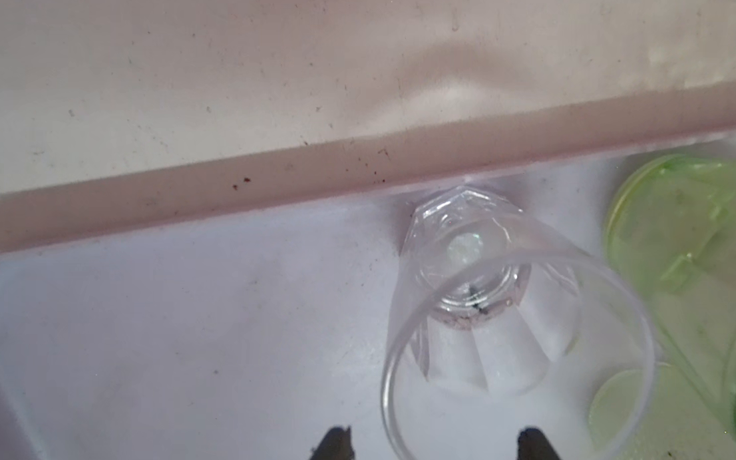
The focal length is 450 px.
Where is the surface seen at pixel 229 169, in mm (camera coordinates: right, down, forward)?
(-43, -19, 152)

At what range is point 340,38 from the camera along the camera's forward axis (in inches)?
5.44

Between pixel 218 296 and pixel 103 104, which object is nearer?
pixel 103 104

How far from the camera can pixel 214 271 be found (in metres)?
0.163

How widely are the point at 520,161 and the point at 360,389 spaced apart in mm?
105

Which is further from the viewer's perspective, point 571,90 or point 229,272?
point 229,272

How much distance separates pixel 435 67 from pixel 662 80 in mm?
82

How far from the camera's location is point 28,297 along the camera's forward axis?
0.165m

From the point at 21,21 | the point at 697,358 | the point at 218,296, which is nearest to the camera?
the point at 697,358

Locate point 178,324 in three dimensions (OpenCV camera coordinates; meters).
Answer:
(-0.065, 0.030, 0.170)

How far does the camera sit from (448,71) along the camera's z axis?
0.142 metres

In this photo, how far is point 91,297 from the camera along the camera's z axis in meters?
0.165

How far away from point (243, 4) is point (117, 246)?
3.29 inches

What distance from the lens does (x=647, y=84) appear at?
0.469ft

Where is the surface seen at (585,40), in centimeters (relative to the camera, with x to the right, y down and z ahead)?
(7.3, -6.0, 13.8)

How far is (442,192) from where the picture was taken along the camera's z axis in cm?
15.4

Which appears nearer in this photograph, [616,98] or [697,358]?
[697,358]

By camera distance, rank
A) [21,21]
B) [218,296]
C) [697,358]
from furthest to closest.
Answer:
[218,296] → [21,21] → [697,358]

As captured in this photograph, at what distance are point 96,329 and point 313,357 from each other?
7.3cm

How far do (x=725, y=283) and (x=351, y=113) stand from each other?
11.4 cm

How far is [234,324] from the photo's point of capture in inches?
6.74

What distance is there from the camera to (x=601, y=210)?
0.517 ft

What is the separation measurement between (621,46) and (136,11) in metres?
0.151
